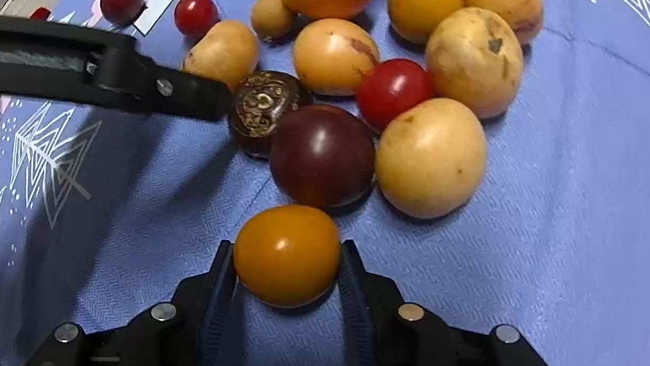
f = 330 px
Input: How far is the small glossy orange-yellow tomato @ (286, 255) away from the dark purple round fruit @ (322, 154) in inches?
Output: 1.4
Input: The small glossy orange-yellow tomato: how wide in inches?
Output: 1.4
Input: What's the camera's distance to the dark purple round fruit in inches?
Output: 4.5
